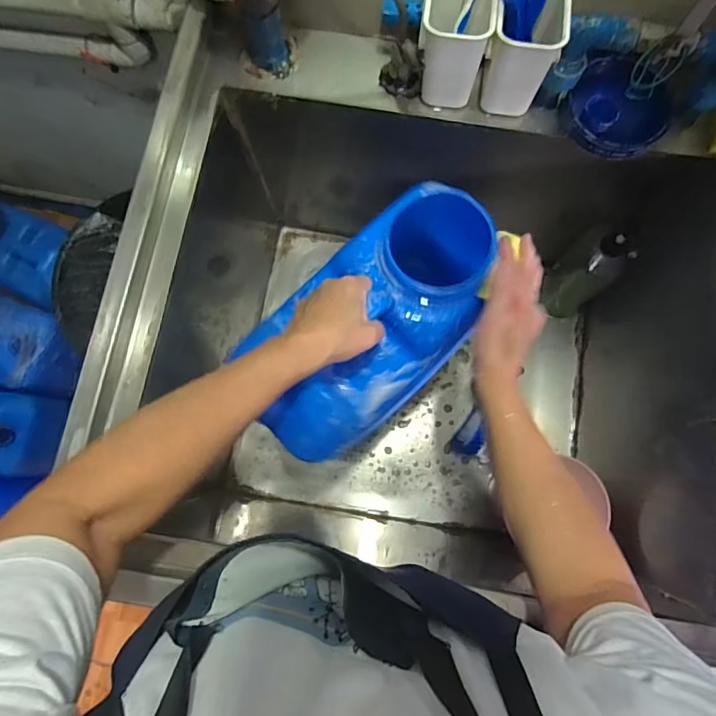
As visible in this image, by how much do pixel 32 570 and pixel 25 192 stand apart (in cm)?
149.5

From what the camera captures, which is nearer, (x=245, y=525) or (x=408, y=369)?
(x=408, y=369)

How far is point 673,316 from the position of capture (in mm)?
749

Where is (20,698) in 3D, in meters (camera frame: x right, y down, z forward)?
(-0.132, 0.133, 0.198)

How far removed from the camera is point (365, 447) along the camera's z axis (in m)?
0.869

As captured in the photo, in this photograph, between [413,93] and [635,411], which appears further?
[635,411]

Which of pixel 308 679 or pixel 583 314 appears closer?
pixel 308 679

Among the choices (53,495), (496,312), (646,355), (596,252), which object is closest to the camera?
(53,495)

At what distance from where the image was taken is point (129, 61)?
75.9cm

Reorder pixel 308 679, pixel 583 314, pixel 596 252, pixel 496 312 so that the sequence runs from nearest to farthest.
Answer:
pixel 308 679, pixel 496 312, pixel 596 252, pixel 583 314

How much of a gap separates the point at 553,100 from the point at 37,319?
1.007 meters

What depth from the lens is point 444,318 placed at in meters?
0.492

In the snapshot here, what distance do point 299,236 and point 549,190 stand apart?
47.0 centimetres

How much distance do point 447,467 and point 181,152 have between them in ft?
2.098

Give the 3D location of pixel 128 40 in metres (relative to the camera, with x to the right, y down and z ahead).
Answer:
(-0.340, -0.474, 0.715)

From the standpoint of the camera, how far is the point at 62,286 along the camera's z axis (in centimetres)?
89.6

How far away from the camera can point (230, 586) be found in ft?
0.922

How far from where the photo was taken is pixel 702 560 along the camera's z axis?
49.9 cm

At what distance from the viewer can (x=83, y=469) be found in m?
0.319

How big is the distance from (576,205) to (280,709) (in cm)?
80.3

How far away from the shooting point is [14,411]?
3.132 ft

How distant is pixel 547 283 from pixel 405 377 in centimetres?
49.3

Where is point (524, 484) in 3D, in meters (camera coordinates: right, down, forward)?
(0.148, 0.112, 0.421)
